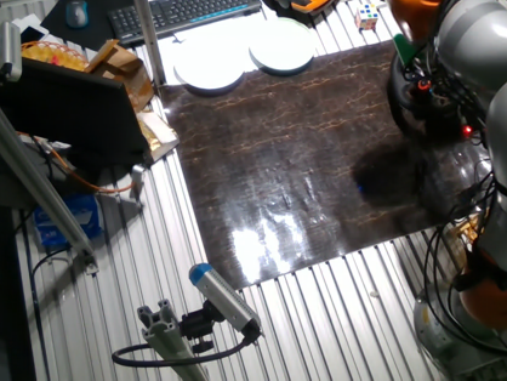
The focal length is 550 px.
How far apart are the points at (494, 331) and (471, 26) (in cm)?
53.2
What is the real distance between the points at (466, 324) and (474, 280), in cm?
9.8
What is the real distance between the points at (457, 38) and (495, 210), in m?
0.292
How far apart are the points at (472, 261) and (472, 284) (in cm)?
4.0
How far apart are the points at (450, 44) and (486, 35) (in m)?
0.067
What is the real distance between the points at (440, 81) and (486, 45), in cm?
41.1
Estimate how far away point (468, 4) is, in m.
0.905
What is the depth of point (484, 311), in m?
0.955
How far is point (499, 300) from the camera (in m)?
0.936
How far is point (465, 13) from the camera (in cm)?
89.7
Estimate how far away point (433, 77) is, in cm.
124.9
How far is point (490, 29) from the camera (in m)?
0.859
